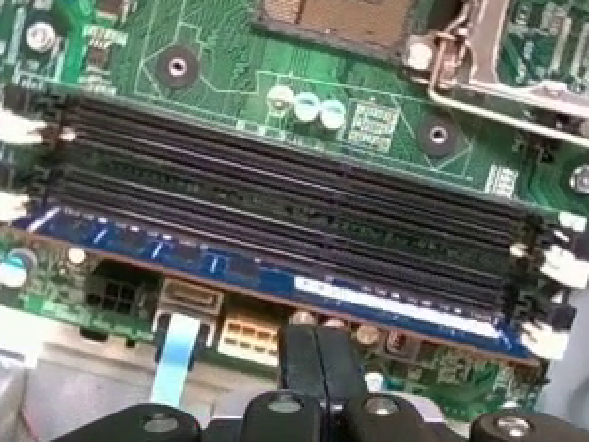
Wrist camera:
Prompt: Check: the point at (258,124) nearer than 93 mm to camera? Reply YES or NO.
Response: NO

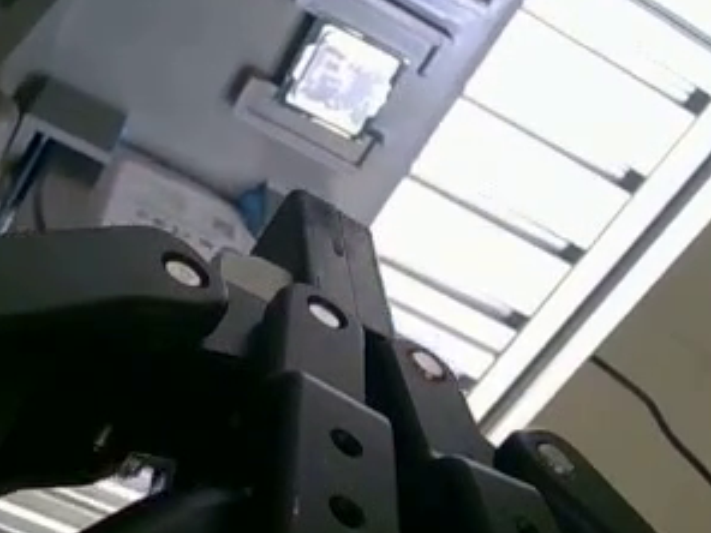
Prompt: Check: the point at (695,13) nearer than 800 mm to camera? Reply YES or NO.
Response: YES

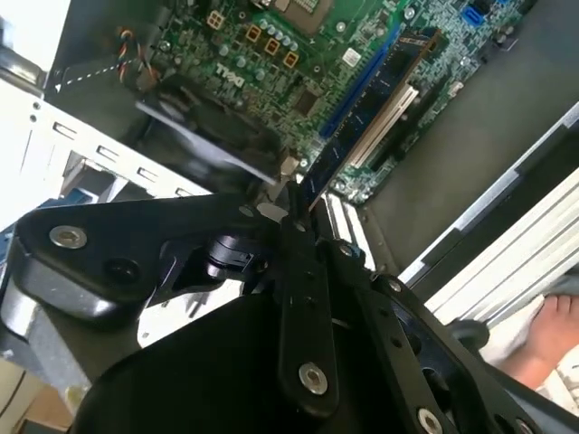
Prompt: Check: the point at (83,124) nearer than 80 mm to camera? Reply YES or NO.
Response: NO

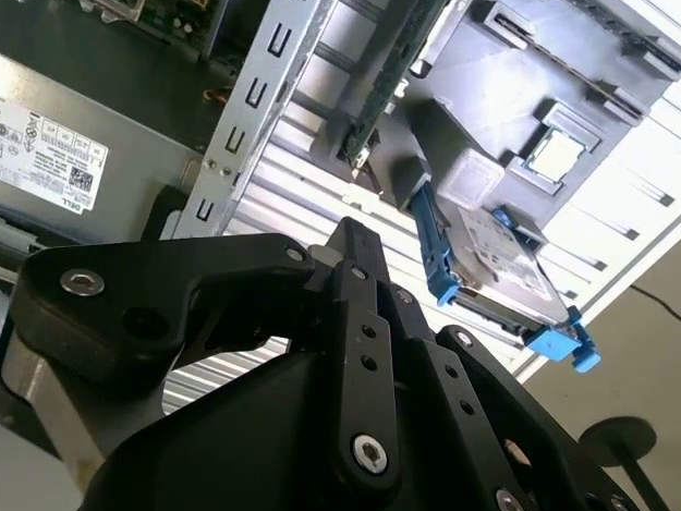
Prompt: Check: the point at (245,294) nearer than 200 mm to camera? Reply YES or NO.
Response: YES

